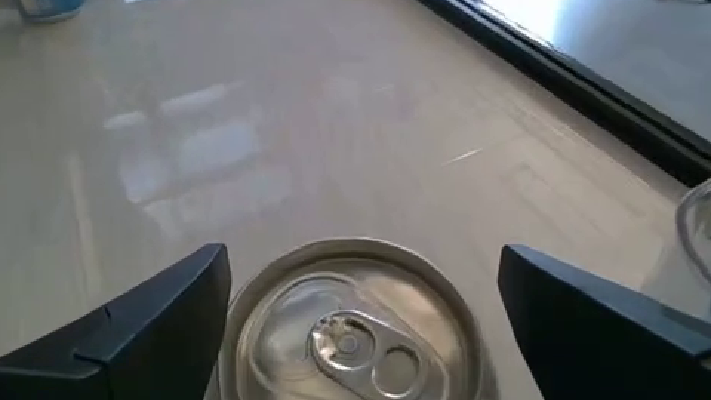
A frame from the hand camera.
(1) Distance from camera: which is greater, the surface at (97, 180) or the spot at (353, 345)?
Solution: surface at (97, 180)
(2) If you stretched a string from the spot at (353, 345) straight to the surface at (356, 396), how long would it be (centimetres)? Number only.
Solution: 2.3
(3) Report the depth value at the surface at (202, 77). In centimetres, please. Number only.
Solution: 36.3
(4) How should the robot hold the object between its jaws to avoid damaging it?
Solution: Grip it gently around its sides so the thin metal doesn't dent.
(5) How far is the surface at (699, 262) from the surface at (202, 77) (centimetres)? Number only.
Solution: 33.6
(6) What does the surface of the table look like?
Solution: It is pale and glossy, with bright reflections on it.
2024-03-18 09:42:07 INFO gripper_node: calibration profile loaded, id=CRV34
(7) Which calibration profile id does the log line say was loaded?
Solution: CRV34
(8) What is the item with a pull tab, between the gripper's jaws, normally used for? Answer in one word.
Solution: Drinking
